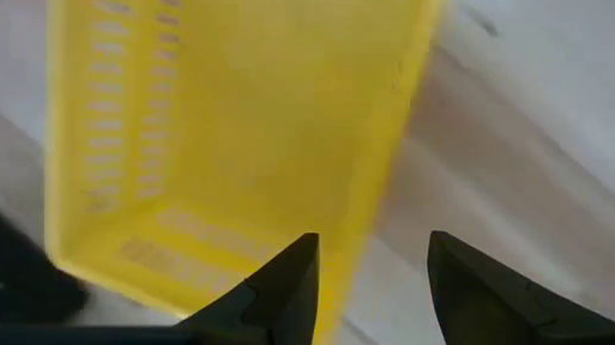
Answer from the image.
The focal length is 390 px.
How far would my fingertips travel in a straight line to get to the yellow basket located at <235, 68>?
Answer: 10.5 cm away.
